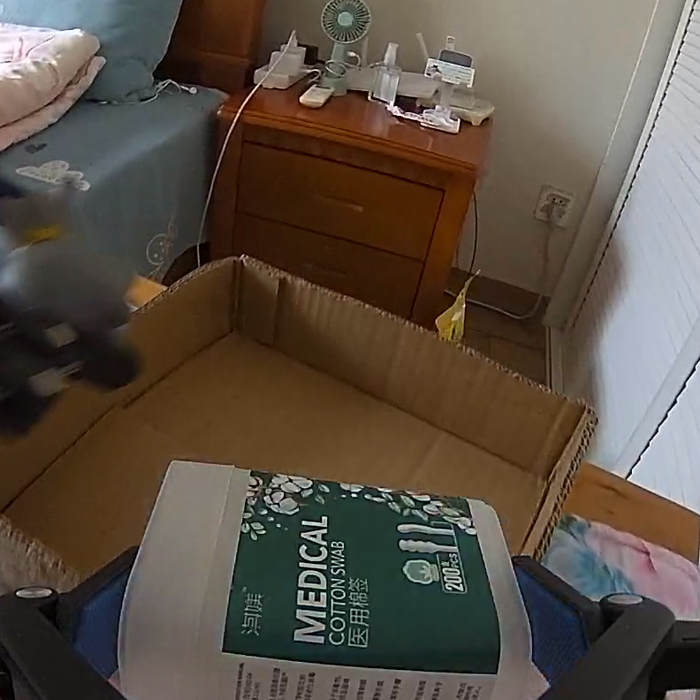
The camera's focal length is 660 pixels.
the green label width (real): 5 cm
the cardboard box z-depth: 44 cm
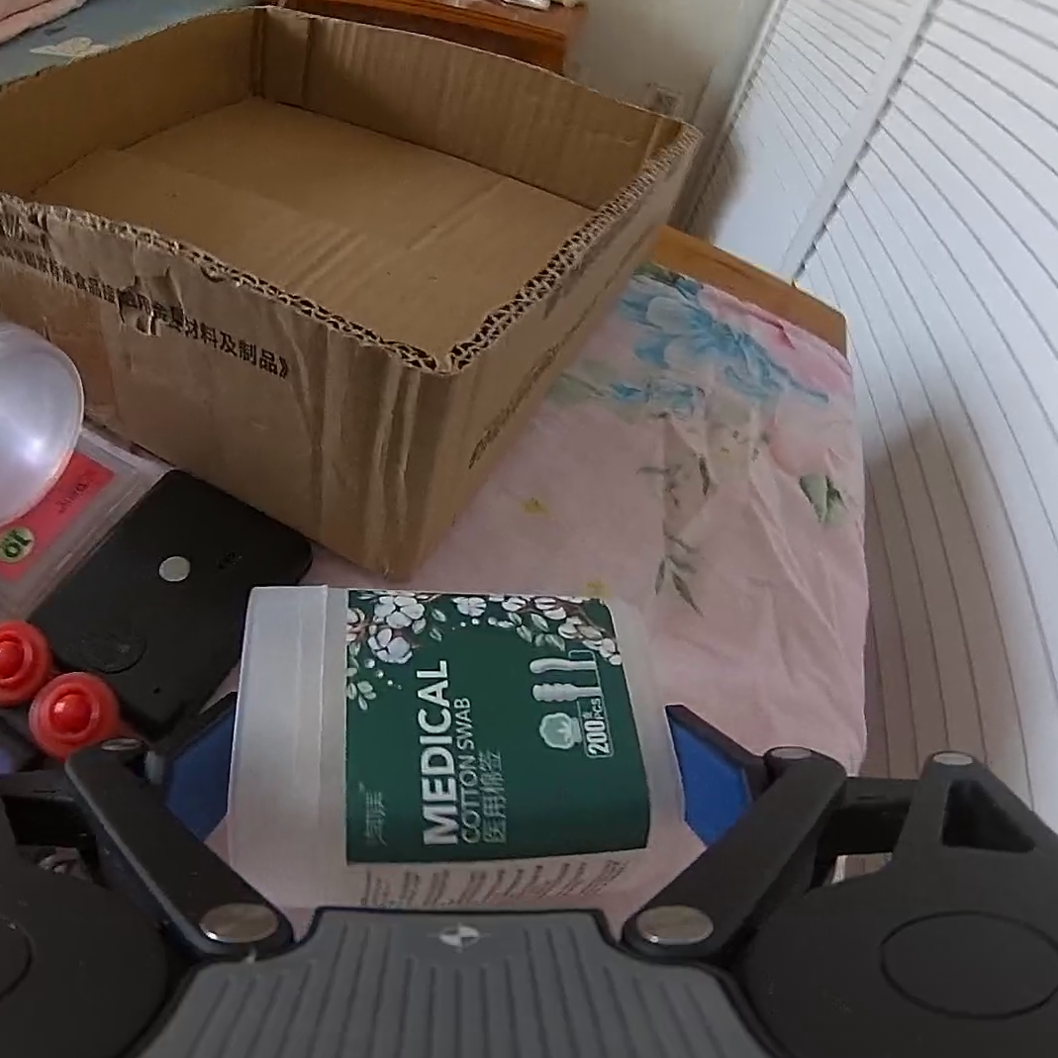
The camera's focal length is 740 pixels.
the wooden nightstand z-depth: 87 cm
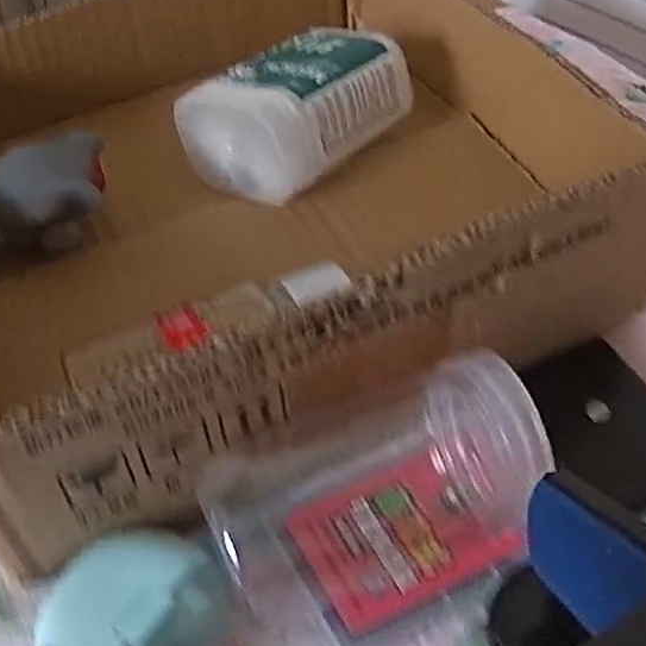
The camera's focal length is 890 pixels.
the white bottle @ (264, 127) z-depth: 34 cm
